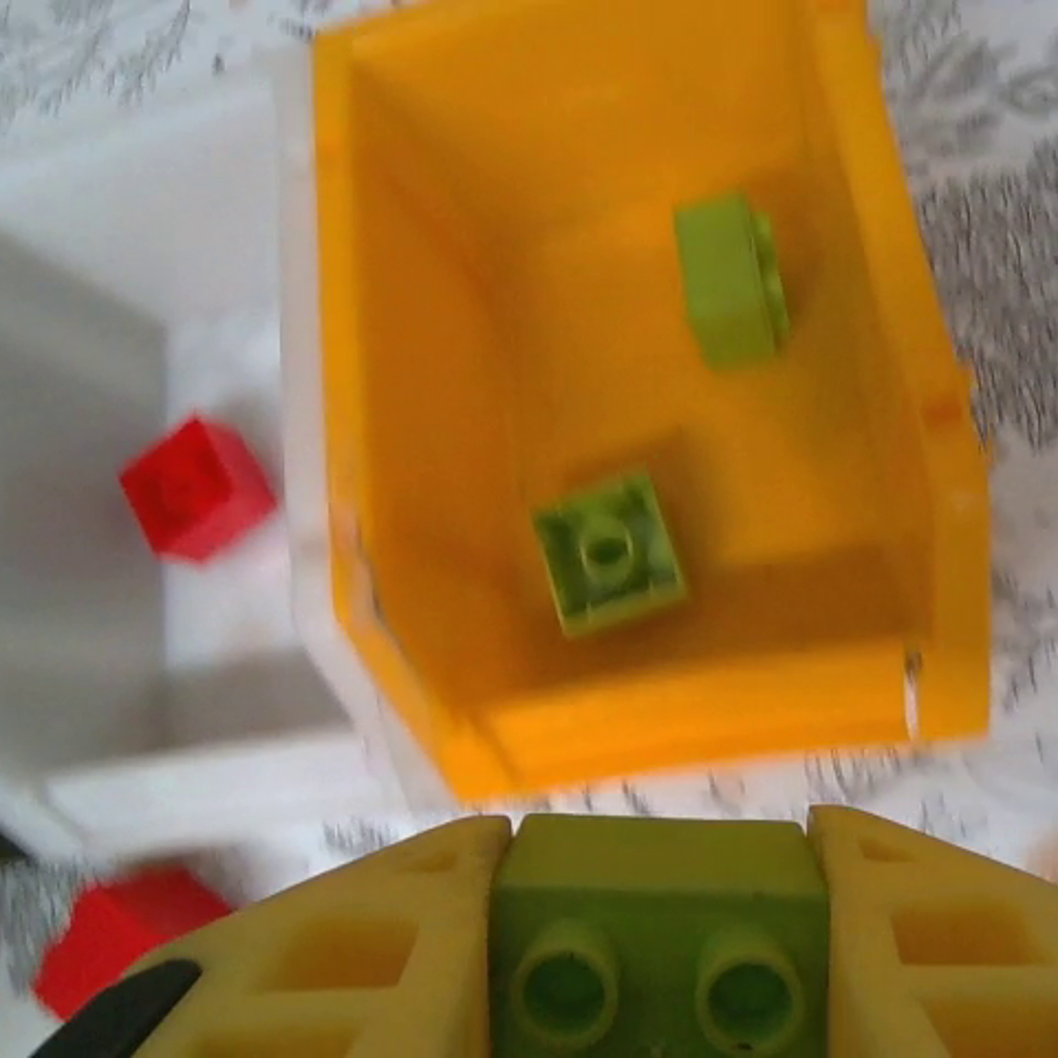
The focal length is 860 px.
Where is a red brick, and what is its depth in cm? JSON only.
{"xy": [197, 488], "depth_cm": 24.9}
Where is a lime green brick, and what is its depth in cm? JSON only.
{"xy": [662, 937], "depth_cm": 7.0}
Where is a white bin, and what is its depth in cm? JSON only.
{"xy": [62, 309], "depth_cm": 25.2}
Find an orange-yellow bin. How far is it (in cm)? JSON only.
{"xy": [702, 715], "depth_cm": 18.5}
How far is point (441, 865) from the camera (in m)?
0.080
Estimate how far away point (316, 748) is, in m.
0.199
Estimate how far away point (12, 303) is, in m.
0.236
